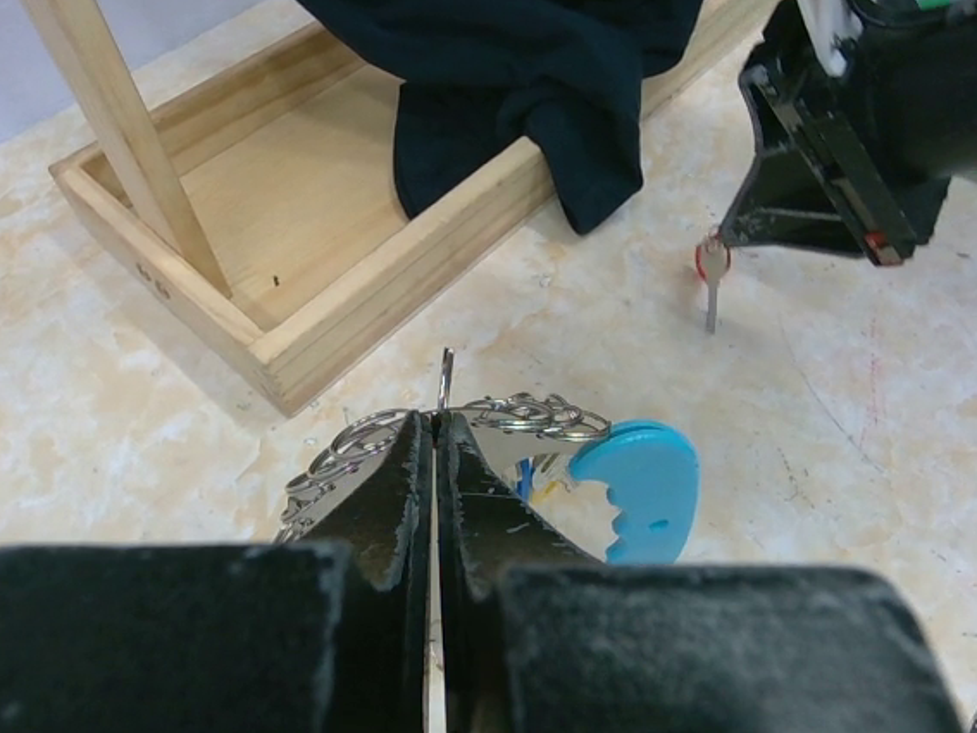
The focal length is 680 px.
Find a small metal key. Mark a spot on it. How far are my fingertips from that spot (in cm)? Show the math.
Where the fingertips would meet: at (438, 431), depth ≈ 14.9 cm
Small metal key: at (710, 257), depth ≈ 36.7 cm
Forward = object depth - fingertip depth = 36.7 - 14.9 = 21.8 cm
Right of the fingertips ≈ 15.0 cm
Down from the fingertips ≈ -6.7 cm
Straight-line distance = √(forward² + right² + down²) = √(21.8² + 15.0² + (-6.7)²) = 27.3 cm
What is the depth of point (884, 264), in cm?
26.7
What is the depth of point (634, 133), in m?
0.399
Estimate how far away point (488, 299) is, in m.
0.401
